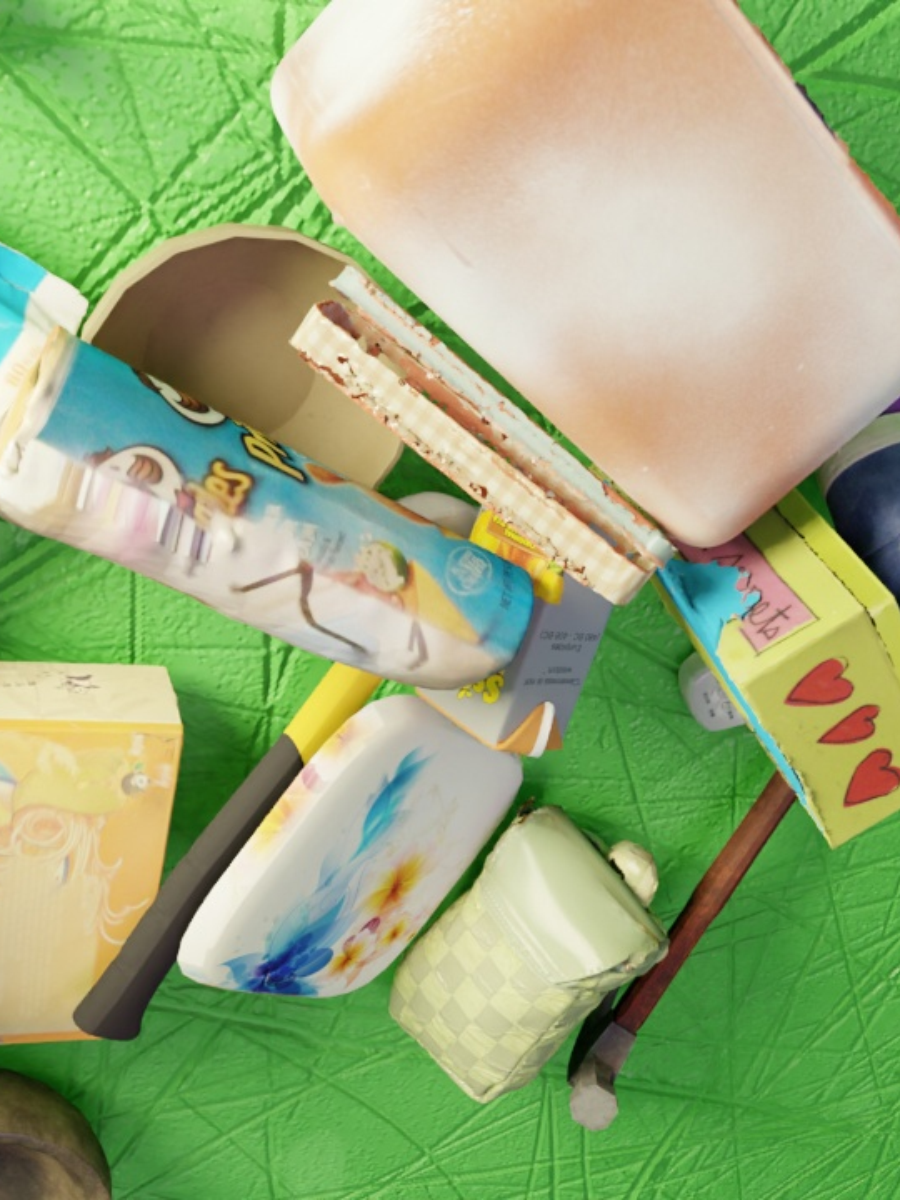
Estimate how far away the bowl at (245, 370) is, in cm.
69.2
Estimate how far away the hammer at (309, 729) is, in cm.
75.8
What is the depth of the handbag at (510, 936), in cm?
89.7
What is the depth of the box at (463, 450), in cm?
64.4
